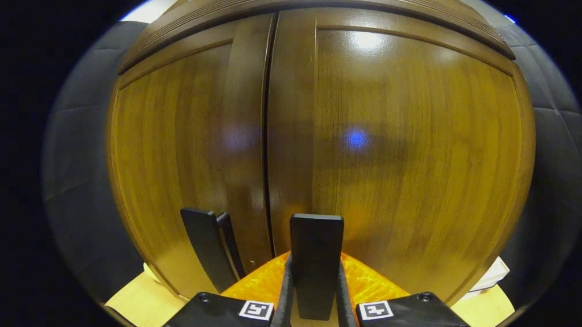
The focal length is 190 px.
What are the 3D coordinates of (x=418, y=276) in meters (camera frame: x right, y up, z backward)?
(0.123, -0.126, -0.118)

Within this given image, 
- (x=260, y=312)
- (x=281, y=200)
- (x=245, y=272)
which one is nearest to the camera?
(x=260, y=312)

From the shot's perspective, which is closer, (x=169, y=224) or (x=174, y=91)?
(x=174, y=91)

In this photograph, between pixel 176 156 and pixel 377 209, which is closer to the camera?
pixel 377 209

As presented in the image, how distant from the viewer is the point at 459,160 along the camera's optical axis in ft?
0.309

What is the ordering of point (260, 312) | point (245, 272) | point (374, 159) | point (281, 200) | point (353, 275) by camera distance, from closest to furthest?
point (260, 312) → point (353, 275) → point (374, 159) → point (281, 200) → point (245, 272)

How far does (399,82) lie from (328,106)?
53 mm

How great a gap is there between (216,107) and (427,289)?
299 millimetres

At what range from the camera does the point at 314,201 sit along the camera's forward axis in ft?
0.411

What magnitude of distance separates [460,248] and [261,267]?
7.26 inches

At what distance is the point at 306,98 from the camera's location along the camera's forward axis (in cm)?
11.4

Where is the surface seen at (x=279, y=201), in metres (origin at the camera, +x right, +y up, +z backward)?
(-0.009, -0.031, -0.132)

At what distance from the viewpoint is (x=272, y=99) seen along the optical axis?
0.389 ft

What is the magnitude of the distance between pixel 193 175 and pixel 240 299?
0.116m

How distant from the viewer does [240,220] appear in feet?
0.469

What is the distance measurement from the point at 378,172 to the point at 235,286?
4.76 inches

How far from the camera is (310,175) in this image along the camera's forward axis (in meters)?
0.123

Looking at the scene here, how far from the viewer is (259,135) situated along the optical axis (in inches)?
4.98

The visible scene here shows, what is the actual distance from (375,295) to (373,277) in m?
0.019

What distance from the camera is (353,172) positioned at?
0.379ft

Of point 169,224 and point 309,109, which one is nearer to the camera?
point 309,109

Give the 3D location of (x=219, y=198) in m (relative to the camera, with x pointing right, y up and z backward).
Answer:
(-0.060, -0.032, -0.144)

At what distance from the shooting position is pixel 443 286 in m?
0.112
